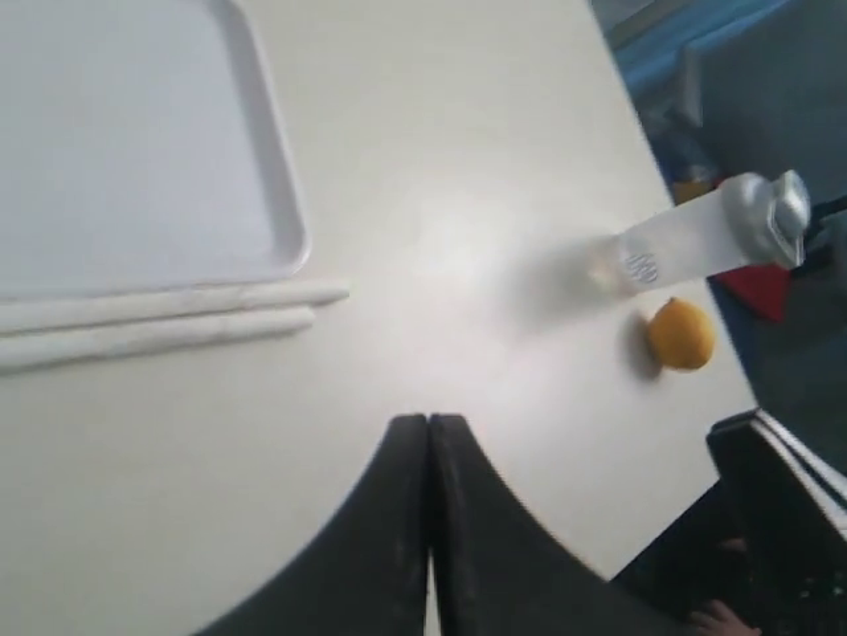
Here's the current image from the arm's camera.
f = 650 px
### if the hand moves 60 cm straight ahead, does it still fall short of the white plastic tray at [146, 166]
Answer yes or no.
no

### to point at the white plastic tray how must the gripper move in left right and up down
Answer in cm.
14.1 cm left, then 1.3 cm up

